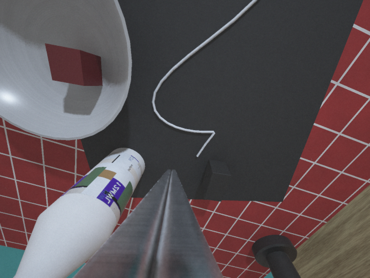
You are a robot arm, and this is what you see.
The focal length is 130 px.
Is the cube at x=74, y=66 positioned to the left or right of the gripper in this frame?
It's left for the cube at x=74, y=66.

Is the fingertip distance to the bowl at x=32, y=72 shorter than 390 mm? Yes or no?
yes

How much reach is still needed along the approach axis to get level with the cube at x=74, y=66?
Around 2.9 in to go.

